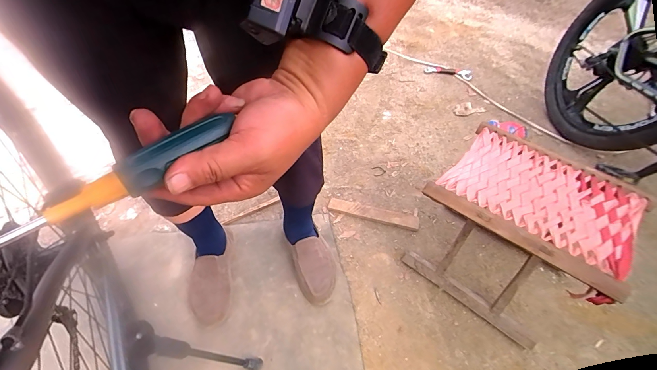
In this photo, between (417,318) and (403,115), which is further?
(403,115)

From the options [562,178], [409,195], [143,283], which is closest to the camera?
[562,178]

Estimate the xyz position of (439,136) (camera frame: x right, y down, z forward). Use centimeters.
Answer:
(37.7, -16.4, 105.2)

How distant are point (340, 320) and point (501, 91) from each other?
1.093 m

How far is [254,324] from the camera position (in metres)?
0.694

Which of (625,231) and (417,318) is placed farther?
(417,318)

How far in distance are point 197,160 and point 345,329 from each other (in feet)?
1.954

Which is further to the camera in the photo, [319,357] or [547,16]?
[547,16]

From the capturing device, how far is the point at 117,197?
0.649 feet

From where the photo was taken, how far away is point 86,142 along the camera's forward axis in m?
0.870

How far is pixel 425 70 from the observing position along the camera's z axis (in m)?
1.338

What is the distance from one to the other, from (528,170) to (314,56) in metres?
0.522

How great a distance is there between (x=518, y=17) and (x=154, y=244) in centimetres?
202.8

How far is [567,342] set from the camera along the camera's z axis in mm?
651

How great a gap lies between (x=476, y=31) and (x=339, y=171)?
3.764 ft

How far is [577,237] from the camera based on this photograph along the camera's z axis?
0.493 metres

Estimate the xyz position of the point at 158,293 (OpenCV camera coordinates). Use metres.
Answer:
(-0.401, 0.255, 0.738)

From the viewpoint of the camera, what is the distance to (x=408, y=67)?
1350mm

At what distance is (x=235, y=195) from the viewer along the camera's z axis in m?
0.237

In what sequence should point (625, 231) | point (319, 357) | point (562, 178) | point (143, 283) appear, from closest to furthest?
point (625, 231) → point (562, 178) → point (319, 357) → point (143, 283)

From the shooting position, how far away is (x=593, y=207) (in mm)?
526

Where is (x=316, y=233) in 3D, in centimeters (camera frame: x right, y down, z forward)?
(-3.0, 12.3, 78.7)

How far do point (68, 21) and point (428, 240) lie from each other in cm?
79.9
